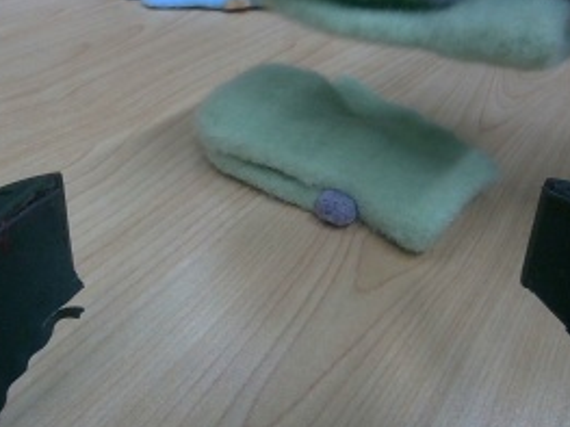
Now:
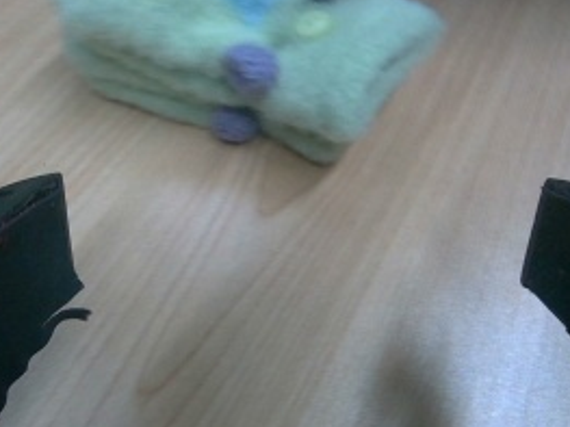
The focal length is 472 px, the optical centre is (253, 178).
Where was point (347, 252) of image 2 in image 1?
[438, 335]
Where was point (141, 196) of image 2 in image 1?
[250, 258]
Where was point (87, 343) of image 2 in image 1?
[199, 379]
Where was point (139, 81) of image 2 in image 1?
[257, 162]
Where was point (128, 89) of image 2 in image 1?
[245, 168]
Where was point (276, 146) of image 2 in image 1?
[369, 234]
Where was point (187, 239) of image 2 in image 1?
[291, 301]
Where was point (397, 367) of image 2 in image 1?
out of view
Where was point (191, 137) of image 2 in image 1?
[294, 216]
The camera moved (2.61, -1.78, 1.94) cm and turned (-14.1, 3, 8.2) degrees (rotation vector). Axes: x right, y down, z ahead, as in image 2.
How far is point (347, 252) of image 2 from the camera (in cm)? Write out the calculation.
In image 1: (438, 335)
Lens distortion: small
With the camera's turn undone = (438, 335) rotated by (14.1, -3, -8.2) degrees = (414, 188)
Shift in x = 414 − 347 = 67 px
Pixels from centre = 414 − 253 = 161 px
Depth = (focal length × move right − pixels from centre × move ahead) / shift = (472 × 2.61 − 161 × 1.94) / 67 = (1231.92 − 312.34) / 67 = 919.58 / 67 = 13.7 cm
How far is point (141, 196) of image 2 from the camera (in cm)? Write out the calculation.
In image 1: (250, 258)
Lens distortion: small
With the camera's turn undone = (250, 258) rotated by (14.1, -3, -8.2) degrees = (228, 143)
Shift in x = 228 − 141 = 87 px
Pixels from centre = 228 − 253 = -25 px
Depth = (focal length × move right − pixels from centre × move ahead) / shift = (472 × 2.61 − (-25) × 1.94) / 87 = (1231.92 − (-48.5)) / 87 = 1280.42 / 87 = 14.7 cm
